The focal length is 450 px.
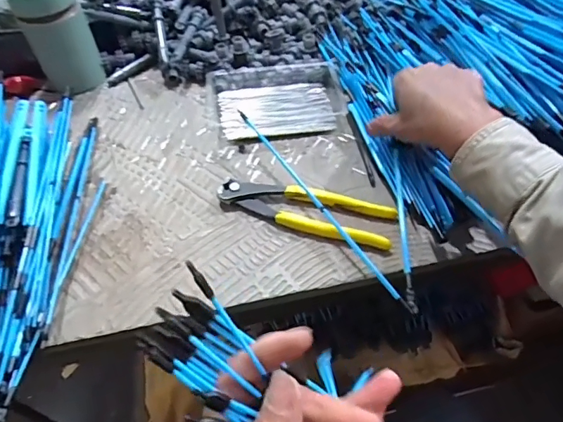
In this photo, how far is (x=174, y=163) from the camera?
0.47 meters

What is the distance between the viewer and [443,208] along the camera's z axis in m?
0.40

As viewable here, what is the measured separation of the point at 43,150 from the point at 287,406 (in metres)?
0.36

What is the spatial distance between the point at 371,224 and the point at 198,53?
0.29 metres

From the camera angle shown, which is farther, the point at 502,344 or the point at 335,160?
the point at 502,344

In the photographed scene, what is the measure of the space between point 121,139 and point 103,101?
0.07 meters

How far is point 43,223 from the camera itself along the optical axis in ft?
1.31

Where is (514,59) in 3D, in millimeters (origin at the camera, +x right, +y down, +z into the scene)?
(222, -145, 415)

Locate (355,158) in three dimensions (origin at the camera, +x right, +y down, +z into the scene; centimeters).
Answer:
(7.7, -5.5, 46.7)

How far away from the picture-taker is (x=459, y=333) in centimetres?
91.9

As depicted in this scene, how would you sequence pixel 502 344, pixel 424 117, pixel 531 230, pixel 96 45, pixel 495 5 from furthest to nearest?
pixel 502 344, pixel 96 45, pixel 495 5, pixel 424 117, pixel 531 230

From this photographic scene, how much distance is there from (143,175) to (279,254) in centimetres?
16.8

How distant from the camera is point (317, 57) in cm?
54.2

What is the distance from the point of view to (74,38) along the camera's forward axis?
1.689ft

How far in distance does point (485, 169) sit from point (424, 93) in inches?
3.38

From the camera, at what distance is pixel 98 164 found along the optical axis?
0.47 meters

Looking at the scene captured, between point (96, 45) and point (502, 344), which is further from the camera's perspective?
point (502, 344)

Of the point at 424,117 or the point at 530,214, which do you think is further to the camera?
the point at 424,117

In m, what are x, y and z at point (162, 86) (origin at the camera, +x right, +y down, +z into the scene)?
(-0.142, -0.149, 0.553)

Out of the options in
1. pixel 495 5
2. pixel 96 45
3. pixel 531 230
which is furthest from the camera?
pixel 96 45

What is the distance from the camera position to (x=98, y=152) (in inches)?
19.02

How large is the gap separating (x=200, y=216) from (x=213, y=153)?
8.4cm

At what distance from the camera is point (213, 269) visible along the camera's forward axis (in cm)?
39.1
